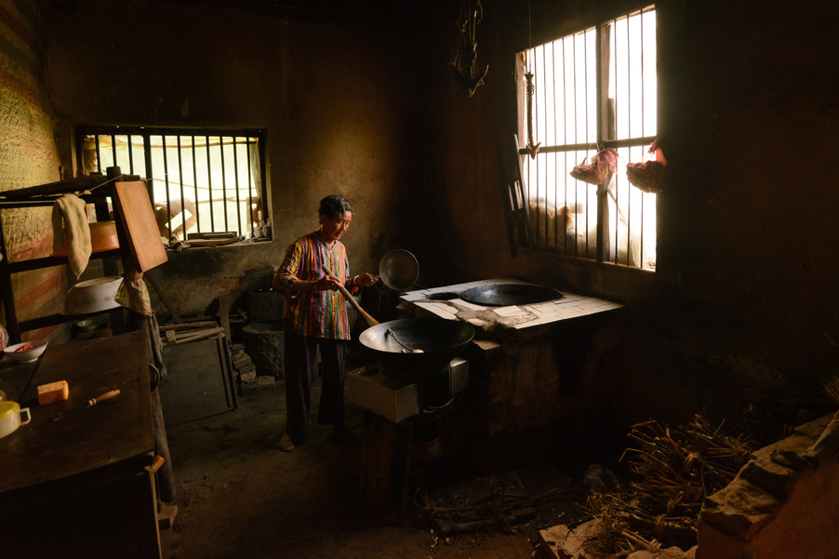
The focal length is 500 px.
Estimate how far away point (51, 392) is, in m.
2.283
